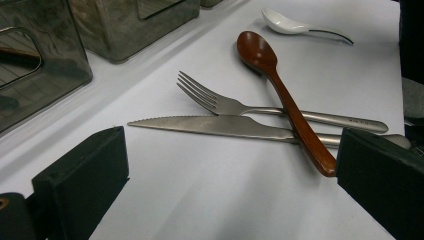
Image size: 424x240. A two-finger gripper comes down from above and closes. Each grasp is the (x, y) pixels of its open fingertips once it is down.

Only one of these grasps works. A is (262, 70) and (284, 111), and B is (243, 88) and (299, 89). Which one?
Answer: B

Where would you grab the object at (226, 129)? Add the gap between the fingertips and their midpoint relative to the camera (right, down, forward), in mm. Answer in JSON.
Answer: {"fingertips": [[250, 93], [297, 93]], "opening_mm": 47, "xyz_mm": [59, -25, 205]}

